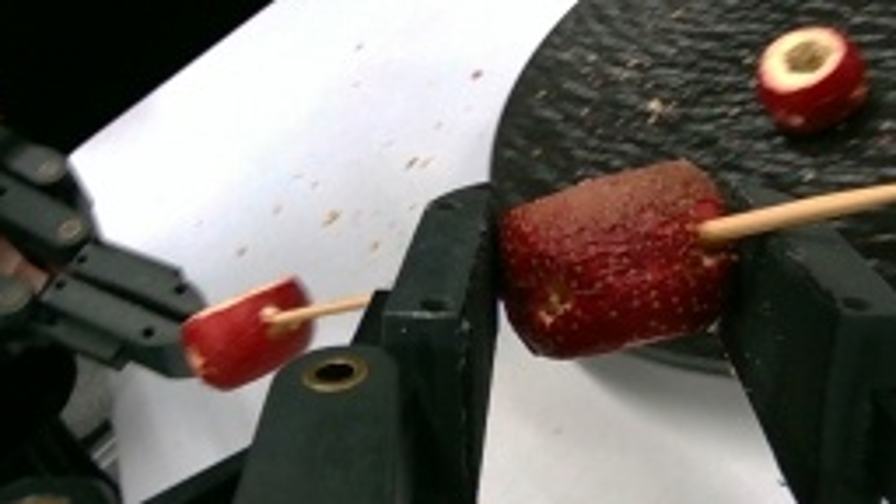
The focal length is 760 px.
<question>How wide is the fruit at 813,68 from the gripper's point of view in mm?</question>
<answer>28 mm</answer>
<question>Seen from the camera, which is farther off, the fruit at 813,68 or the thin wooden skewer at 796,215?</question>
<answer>the fruit</answer>
